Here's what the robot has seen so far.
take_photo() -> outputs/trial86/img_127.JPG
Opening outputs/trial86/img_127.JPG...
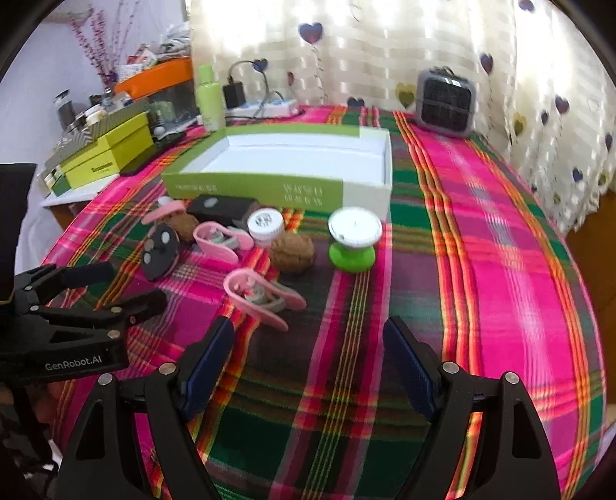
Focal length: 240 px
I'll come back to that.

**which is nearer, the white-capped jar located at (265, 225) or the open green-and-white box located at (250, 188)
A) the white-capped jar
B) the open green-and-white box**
A

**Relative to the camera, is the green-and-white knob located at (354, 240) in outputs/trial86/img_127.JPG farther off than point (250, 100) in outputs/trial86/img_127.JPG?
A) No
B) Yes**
A

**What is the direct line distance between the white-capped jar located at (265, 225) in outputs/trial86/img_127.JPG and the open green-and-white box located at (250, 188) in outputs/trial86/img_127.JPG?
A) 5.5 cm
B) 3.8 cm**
A

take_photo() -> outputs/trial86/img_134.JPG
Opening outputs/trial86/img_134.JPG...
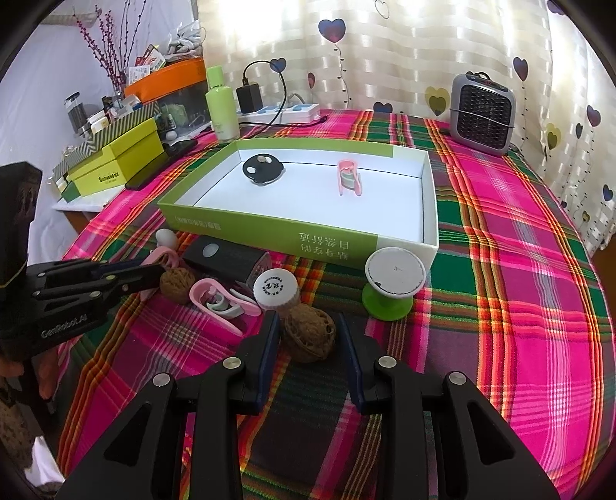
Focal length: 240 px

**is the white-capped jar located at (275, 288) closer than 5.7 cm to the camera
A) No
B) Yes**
A

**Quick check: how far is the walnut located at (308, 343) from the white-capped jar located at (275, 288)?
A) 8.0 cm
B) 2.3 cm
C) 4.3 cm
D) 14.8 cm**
C

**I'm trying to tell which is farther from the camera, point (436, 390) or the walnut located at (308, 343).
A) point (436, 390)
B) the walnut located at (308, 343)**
B

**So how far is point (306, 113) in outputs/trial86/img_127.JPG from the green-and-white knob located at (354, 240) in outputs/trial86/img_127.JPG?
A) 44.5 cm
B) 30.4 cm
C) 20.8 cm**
A

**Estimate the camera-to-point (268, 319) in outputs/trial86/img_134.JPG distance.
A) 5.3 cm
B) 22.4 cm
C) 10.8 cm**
C

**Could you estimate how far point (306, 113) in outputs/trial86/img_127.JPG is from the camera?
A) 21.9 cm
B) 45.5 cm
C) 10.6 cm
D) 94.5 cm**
B

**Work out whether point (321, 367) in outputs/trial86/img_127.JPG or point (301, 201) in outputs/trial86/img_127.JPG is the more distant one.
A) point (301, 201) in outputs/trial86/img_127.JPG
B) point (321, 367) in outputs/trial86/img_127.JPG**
A

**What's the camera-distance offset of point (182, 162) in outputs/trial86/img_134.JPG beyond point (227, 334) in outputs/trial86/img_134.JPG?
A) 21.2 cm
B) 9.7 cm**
A

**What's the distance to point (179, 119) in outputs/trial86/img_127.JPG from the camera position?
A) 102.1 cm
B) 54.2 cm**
B

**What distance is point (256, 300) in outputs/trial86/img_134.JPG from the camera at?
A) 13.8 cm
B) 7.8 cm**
A

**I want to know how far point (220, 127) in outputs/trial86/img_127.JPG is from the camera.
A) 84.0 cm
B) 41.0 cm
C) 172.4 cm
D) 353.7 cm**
B

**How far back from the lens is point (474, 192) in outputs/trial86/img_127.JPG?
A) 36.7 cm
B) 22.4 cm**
B

